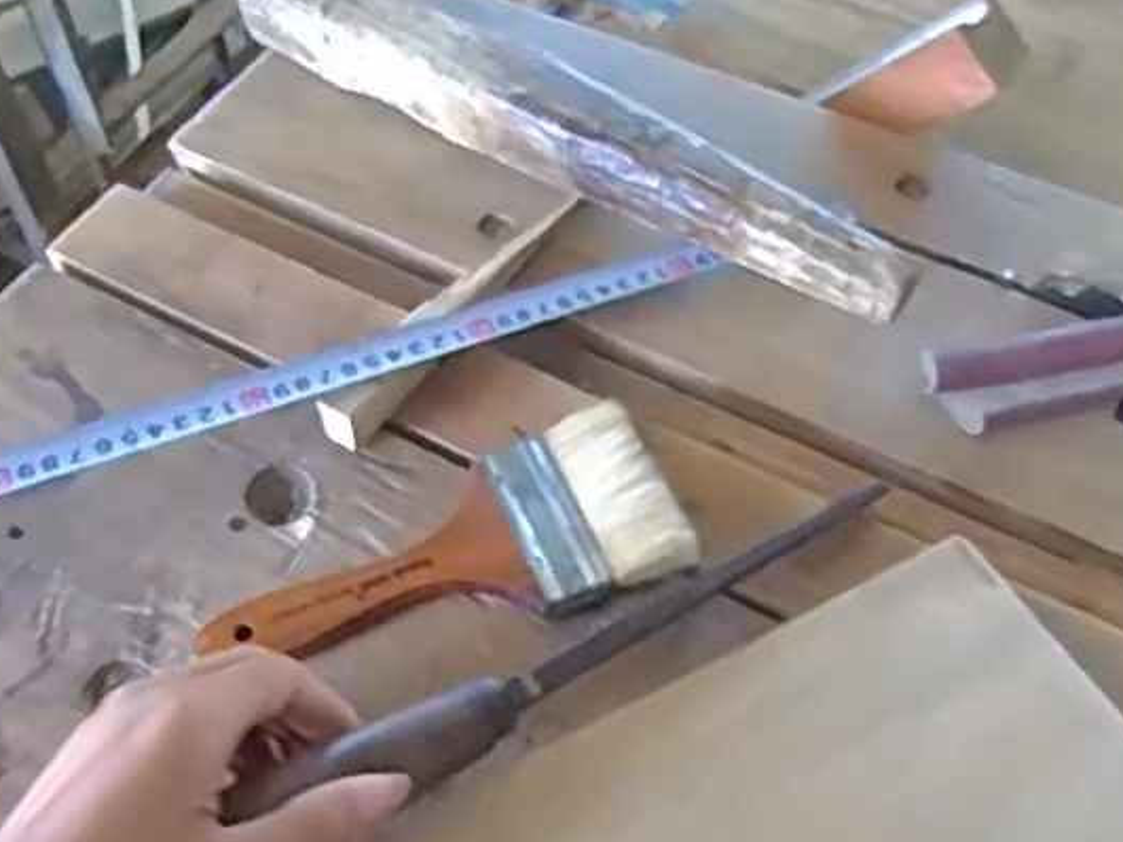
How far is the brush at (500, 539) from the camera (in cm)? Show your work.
Edge pixels: (196, 654), (648, 455)
Physical size parallel to the image plane ≈ 18.9 cm
Size in the image = √((648 - 196)² + (654 - 455)²) = 494 px
Focal length ≈ 1200 px
Depth = focal length · physical size / size in the image = 1200 · 18.9 / 494 = 45.9 cm
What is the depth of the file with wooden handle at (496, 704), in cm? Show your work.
Edge pixels: (222, 806), (889, 489)
Physical size parallel to the image plane ≈ 26.0 cm
Size in the image = √((889 - 222)² + (806 - 489)²) = 738 px
Depth = focal length · physical size / size in the image = 1200 · 26.0 / 738 = 42.3 cm
